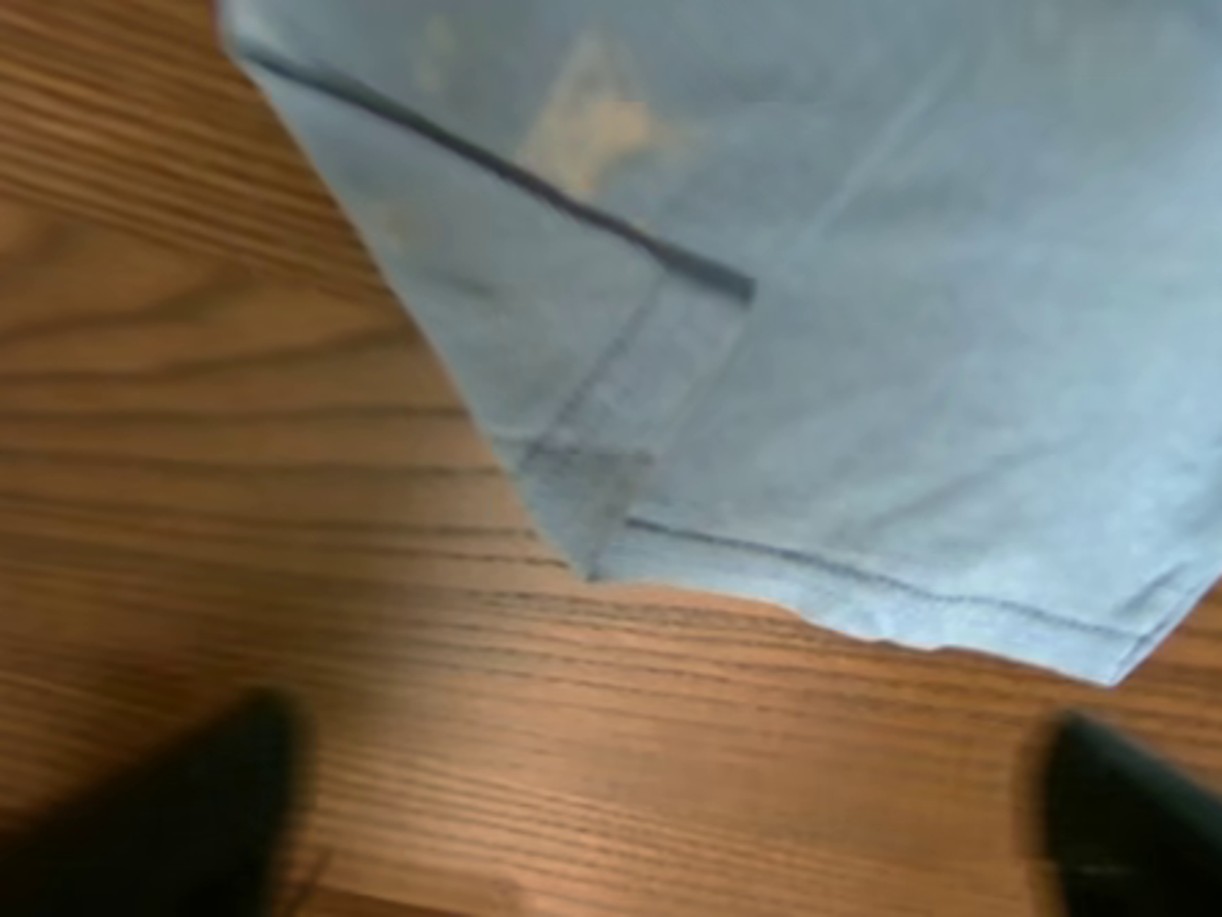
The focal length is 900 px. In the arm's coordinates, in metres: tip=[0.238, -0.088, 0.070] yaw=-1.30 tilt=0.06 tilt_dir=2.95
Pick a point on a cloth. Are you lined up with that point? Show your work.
Cloth: pixel (939, 243)
Spot straight below the gripper: (680, 393)
Offset right in the image ≈ 0.043 m
Offset up in the image ≈ 0.029 m
Image right, in the arm's axes = (cos(yaw), sin(yaw)) = (cos(-1.30), sin(-1.30)) = (0.267, -0.964)
Image up, in the arm's axes = (-sin(yaw), cos(yaw)) = (0.964, 0.267)
Move = offset right · image right + offset up · image up = 0.043 · (0.267, -0.964) + 0.029 · (0.964, 0.267) = (0.039, -0.034) m
Goal = tip + move = (0.238, -0.088) + (0.039, -0.034) = (0.277, -0.122) m
Length of the move = √(0.039² + (-0.034)²) = 0.052 m
Lined up (within 0.02 m)? 0.052 ≥ 0.02, so no
